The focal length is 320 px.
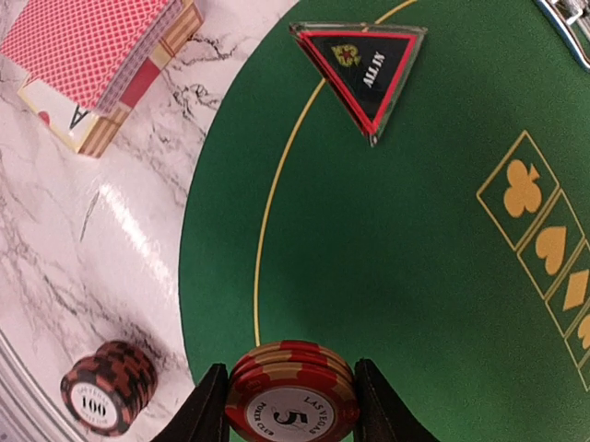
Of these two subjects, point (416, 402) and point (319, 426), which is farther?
point (416, 402)

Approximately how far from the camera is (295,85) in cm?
14.0

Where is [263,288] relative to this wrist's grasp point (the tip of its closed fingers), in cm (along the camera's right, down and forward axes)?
(-1.2, -1.9, 5.1)

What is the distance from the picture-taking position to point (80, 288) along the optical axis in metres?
0.15

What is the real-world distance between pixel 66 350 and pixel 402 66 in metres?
0.24

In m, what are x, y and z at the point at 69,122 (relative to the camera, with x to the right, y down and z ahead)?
(-0.103, -0.046, 0.121)

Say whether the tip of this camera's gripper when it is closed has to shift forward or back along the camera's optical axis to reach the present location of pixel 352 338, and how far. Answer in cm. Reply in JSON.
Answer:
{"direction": "forward", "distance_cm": 5.3}

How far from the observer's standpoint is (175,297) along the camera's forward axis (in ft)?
0.48

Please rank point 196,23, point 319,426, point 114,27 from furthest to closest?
point 196,23 > point 114,27 > point 319,426

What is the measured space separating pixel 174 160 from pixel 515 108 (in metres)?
0.19

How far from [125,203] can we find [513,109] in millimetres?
215

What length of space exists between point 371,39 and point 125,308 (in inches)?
7.23

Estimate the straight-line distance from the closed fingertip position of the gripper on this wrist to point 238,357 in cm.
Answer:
6.1

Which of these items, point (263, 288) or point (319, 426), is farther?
point (263, 288)

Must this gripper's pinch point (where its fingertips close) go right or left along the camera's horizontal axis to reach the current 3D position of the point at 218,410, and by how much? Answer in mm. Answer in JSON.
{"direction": "left", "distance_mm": 21}

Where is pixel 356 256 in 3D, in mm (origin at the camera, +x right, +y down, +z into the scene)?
(32, 17, 144)

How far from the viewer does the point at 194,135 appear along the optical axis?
14.2 cm

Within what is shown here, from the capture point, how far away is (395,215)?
14.4 cm

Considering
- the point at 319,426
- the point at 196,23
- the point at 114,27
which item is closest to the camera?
the point at 319,426

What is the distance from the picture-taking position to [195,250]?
0.14 m

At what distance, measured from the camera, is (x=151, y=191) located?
144 millimetres

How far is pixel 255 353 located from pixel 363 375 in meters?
0.03

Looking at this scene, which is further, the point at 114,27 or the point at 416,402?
the point at 416,402

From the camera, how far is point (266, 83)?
0.458 feet

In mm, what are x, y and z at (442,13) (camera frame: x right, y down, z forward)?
(87, -115, 138)

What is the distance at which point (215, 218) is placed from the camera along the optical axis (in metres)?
0.14

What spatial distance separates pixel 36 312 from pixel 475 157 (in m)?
0.27
